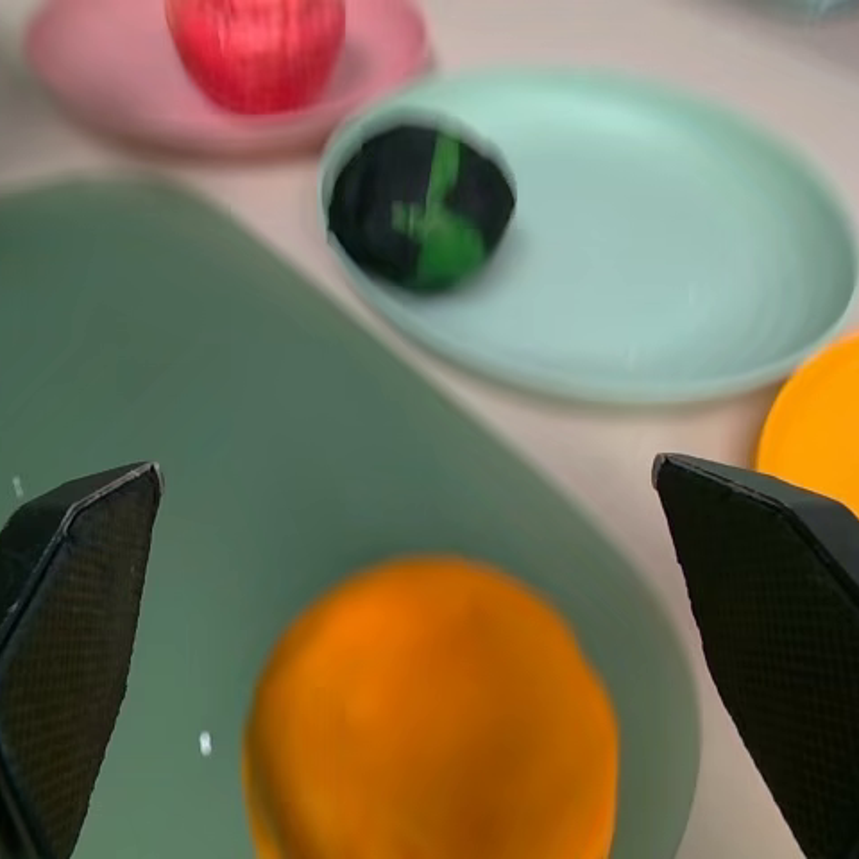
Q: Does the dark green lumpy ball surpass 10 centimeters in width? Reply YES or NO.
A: NO
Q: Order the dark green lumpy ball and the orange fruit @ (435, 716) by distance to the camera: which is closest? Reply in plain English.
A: Weighing the dark green lumpy ball against the orange fruit @ (435, 716) for camera distance, the nearer is the orange fruit.
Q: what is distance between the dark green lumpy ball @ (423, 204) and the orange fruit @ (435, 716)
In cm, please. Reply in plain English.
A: The Euclidean distance from the dark green lumpy ball @ (423, 204) to the orange fruit @ (435, 716) measures 15.9 centimeters.
